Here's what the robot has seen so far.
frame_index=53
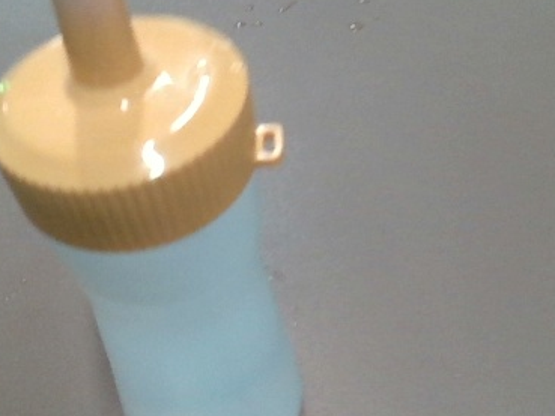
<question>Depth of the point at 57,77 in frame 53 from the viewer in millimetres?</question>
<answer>The depth of the point at 57,77 in frame 53 is 111 millimeters.</answer>
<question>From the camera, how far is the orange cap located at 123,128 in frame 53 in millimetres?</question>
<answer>Relative to the camera, the orange cap located at 123,128 in frame 53 sits at a depth of 104 millimeters.</answer>
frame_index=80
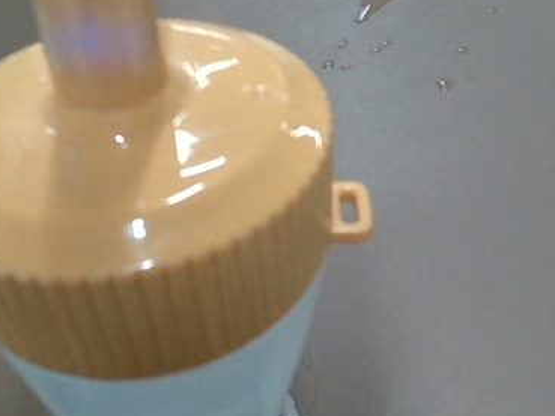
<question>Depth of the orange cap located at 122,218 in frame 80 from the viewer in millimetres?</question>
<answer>Looking through the camera, the orange cap located at 122,218 in frame 80 is about 62 millimeters away.</answer>
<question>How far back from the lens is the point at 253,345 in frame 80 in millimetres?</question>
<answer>Measured from the camera, the point at 253,345 in frame 80 is 76 millimeters away.</answer>
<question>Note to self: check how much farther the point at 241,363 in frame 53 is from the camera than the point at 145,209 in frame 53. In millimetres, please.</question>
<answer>Behind the point at 145,209 in frame 53, at a greater camera distance, sits the point at 241,363 in frame 53, by 59 millimeters.</answer>
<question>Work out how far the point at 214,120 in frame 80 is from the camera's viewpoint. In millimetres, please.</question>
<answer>In camera coordinates, the point at 214,120 in frame 80 has a depth of 70 millimeters.</answer>
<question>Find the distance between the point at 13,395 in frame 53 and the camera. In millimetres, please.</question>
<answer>The point at 13,395 in frame 53 sits 236 millimeters from the camera.</answer>
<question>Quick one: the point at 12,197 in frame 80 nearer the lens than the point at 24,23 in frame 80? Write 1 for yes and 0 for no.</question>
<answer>1</answer>
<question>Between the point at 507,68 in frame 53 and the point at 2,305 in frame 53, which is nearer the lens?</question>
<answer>Between the point at 507,68 in frame 53 and the point at 2,305 in frame 53, the nearer to the camera turns out to be the point at 2,305 in frame 53.</answer>
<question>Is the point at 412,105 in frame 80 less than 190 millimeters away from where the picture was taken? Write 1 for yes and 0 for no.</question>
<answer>0</answer>
